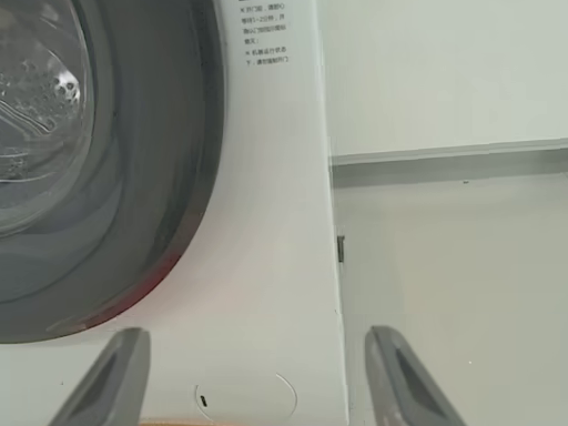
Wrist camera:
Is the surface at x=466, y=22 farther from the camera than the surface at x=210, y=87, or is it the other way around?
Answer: the surface at x=466, y=22
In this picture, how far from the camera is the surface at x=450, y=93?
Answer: approximately 1034mm
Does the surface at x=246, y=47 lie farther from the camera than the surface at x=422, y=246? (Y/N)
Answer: N
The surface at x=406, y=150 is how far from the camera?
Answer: approximately 1089mm
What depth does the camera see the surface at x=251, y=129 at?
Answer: approximately 429mm
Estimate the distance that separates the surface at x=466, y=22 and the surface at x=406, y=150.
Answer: approximately 229mm
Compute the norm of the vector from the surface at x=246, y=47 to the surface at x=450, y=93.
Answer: approximately 715mm
